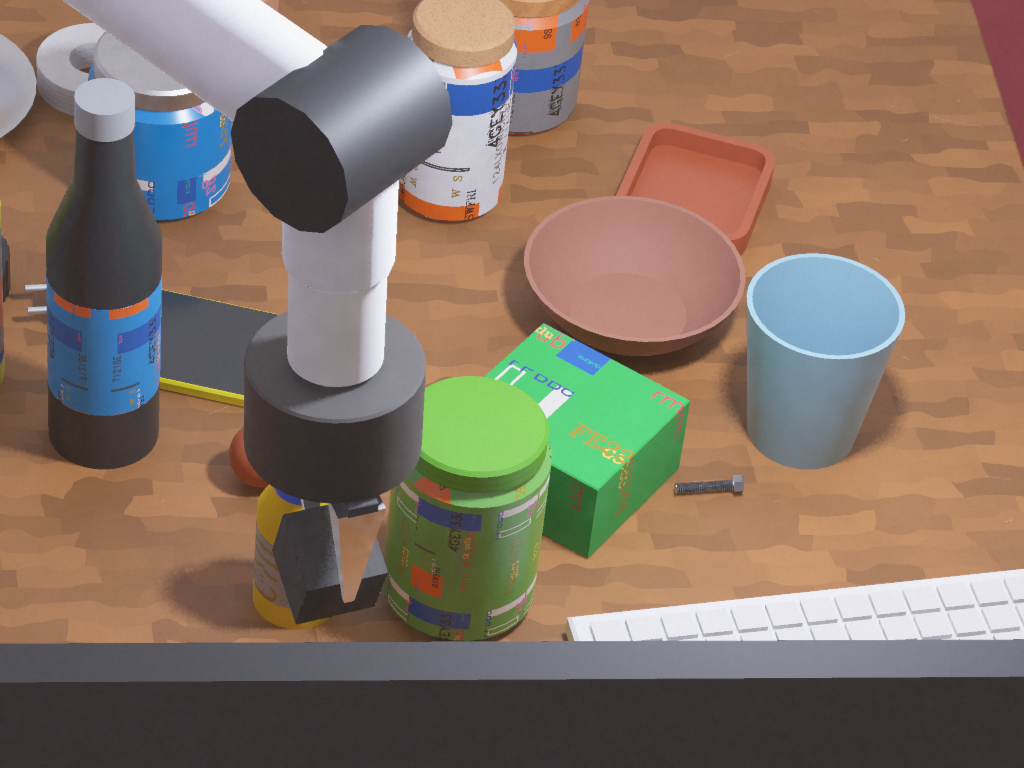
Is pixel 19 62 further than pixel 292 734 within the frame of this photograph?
Yes

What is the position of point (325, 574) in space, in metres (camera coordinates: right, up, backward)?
(-0.086, -0.088, -1.521)

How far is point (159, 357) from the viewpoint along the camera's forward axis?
1753 millimetres

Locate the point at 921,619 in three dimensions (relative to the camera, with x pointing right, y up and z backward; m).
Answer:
(0.214, -0.123, -1.719)

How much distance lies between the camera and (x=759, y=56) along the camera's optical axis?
209.9cm

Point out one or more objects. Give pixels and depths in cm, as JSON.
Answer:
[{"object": "jar", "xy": [470, 512], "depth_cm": 163.1}, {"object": "tray", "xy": [703, 176], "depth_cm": 199.9}]

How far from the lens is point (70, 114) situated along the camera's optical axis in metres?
1.994

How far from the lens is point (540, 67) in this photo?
1.977 metres

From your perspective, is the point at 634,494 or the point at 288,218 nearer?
the point at 288,218

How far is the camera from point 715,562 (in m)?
1.761

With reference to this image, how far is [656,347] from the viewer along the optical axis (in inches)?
72.34

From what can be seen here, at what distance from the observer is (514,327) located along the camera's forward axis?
1.886 meters

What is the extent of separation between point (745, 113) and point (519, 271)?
218 mm

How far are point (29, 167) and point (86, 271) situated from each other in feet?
0.961

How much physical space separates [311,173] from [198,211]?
1.928ft

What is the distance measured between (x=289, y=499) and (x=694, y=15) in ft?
1.992

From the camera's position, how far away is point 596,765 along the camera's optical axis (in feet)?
4.289

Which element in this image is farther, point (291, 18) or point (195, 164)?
point (291, 18)
